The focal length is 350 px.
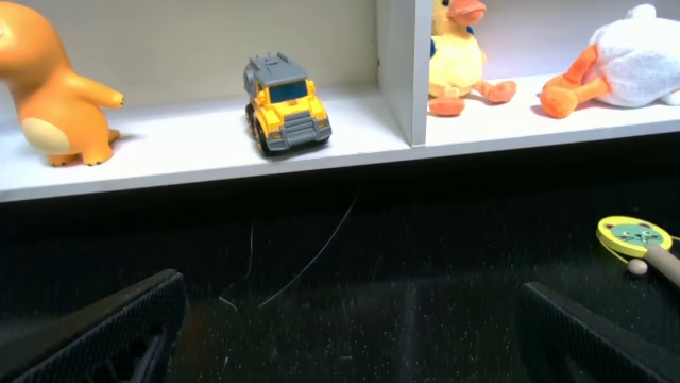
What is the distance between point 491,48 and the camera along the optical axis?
15.75 inches

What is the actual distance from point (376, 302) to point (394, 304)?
14mm

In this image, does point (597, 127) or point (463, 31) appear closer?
point (597, 127)

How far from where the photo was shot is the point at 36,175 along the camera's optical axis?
318 millimetres

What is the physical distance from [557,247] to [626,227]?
0.063 m

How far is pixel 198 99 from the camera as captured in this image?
17.83 inches

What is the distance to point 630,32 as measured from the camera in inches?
11.66

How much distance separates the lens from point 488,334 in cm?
24.4

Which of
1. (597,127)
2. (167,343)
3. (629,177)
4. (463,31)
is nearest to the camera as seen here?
(167,343)

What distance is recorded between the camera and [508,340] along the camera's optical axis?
239 millimetres

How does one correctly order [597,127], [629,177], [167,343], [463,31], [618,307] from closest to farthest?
[167,343]
[618,307]
[597,127]
[463,31]
[629,177]

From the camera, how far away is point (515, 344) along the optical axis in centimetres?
23.7

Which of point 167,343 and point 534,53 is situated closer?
point 167,343

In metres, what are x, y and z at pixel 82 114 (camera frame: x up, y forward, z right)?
(0.069, 0.301, -0.220)

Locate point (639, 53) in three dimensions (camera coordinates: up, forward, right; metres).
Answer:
(0.118, 0.291, 0.261)

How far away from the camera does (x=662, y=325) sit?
0.783 ft

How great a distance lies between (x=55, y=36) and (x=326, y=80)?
27.8 centimetres

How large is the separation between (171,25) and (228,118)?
13.6 centimetres

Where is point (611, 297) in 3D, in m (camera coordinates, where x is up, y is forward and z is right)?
(-0.080, 0.260, 0.213)

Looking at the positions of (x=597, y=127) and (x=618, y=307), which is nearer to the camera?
(x=618, y=307)

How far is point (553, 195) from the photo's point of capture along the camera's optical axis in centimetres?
36.8

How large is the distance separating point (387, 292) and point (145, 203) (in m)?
0.324

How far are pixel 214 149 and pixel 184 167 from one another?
0.116ft
